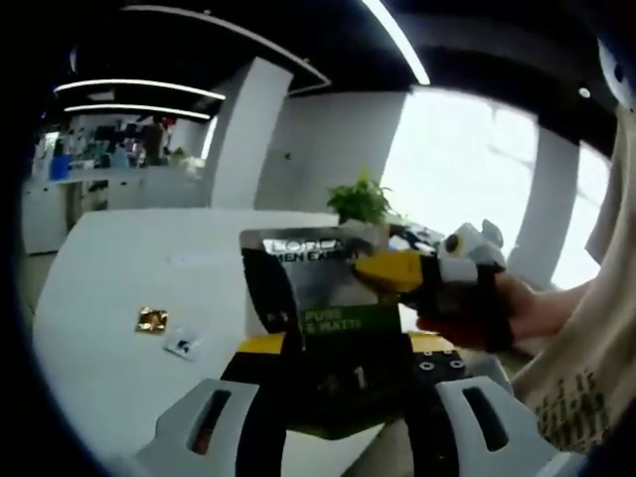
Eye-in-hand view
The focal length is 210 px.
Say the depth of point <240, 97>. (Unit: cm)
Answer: ~194.3 cm
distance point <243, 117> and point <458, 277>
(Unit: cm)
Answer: ~287.7 cm
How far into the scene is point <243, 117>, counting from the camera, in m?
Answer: ~2.125 m
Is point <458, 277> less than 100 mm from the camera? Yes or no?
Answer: No
